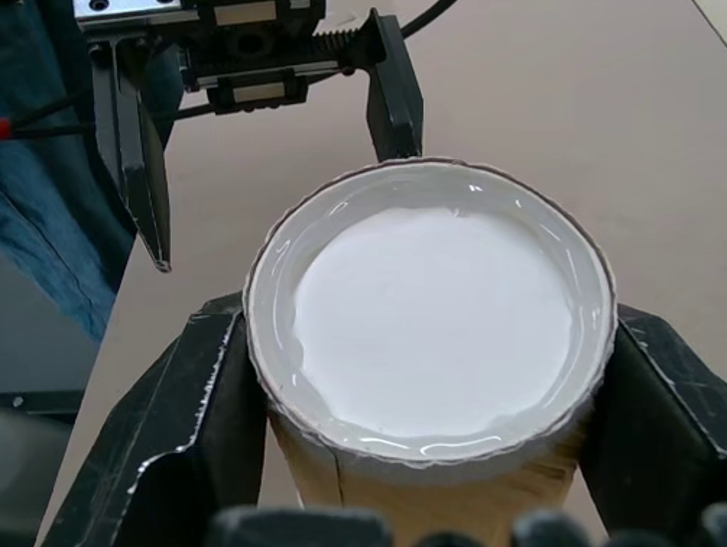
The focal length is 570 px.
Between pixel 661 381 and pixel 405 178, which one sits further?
pixel 405 178

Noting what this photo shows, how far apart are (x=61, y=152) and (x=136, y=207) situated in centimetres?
63.5

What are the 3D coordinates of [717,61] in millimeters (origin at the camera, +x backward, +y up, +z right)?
(-380, 142, 237)

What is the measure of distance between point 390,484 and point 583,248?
0.04 meters

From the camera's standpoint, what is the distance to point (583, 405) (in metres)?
0.07

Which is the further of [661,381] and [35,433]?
[35,433]

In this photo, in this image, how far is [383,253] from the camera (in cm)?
9.0

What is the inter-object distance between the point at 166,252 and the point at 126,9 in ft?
0.24

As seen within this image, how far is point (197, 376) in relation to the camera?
0.232 feet

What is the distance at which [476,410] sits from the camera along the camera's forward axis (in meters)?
0.07

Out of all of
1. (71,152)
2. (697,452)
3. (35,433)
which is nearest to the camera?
(697,452)

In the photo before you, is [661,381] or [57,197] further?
[57,197]

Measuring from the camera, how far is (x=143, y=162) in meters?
0.15

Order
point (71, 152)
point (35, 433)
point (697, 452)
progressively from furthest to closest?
point (71, 152) → point (35, 433) → point (697, 452)

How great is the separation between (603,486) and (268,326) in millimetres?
53

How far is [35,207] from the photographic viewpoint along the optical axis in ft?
2.38

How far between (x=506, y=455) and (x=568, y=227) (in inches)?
1.43

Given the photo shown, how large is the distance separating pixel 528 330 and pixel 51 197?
2.533ft

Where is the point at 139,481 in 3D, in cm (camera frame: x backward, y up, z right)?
(-5.8, -2.1, -2.3)

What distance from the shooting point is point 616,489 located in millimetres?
76

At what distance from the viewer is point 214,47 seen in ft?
0.61

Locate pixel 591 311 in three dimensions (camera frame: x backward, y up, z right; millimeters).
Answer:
(-78, -5, 31)

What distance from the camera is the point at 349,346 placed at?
8.0 cm
